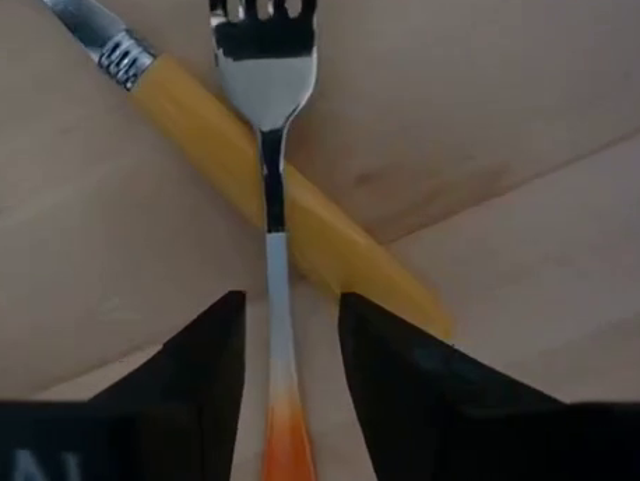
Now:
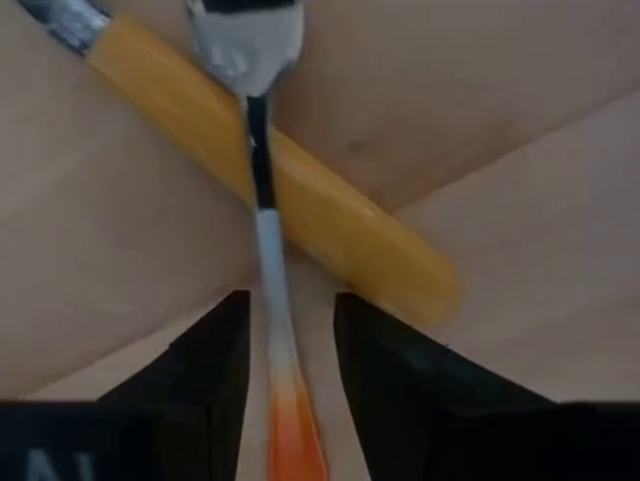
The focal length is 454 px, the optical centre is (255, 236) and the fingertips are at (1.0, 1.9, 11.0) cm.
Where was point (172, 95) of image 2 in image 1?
[199, 127]
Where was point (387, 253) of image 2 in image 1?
[379, 282]
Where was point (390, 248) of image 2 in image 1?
[381, 277]
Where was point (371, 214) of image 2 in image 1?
[366, 243]
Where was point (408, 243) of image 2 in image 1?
[398, 274]
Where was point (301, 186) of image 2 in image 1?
[306, 213]
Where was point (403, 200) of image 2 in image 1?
[393, 235]
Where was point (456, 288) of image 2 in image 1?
[442, 318]
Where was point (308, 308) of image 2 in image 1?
[307, 330]
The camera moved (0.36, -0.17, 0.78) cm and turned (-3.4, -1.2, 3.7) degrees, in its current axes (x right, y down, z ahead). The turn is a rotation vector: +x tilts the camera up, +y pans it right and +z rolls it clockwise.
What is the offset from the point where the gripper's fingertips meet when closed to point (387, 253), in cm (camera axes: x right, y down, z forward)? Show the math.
Match in image 1: (379, 282)
Lens distortion: small
With the camera's turn undone = (379, 282) rotated by (3.4, 1.2, -3.7) degrees = (391, 247)
Parallax in y = 247 - 253 = -6 px, too small to triangulate
Estimated depth ≈ 9.8 cm
Right of the camera = (x - centre x) * depth / focal length = (387 - 255) * 9.8 / 454 = 2.8 cm
Down from the camera = (y - centre y) * depth / focal length = (253 - 236) * 9.8 / 454 = 0.4 cm
Offset = (right, down, depth) - fingertips = (2.8, 0.4, 9.8) - (1.0, 1.9, 11.0) = (1.8, -1.5, -1.2) cm
Between the fingers? no
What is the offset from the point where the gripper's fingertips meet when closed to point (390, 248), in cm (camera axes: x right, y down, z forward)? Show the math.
Match in image 1: (381, 277)
Lens distortion: small
With the camera's turn undone = (381, 277) rotated by (3.4, 1.2, -3.7) degrees = (392, 242)
Parallax in y = 242 - 248 = -6 px, too small to triangulate
Estimated depth ≈ 9.8 cm
Right of the camera = (x - centre x) * depth / focal length = (390 - 255) * 9.8 / 454 = 2.9 cm
Down from the camera = (y - centre y) * depth / focal length = (248 - 236) * 9.8 / 454 = 0.3 cm
Offset = (right, down, depth) - fingertips = (2.9, 0.3, 9.8) - (1.0, 1.9, 11.0) = (1.9, -1.6, -1.2) cm
Between the fingers? no
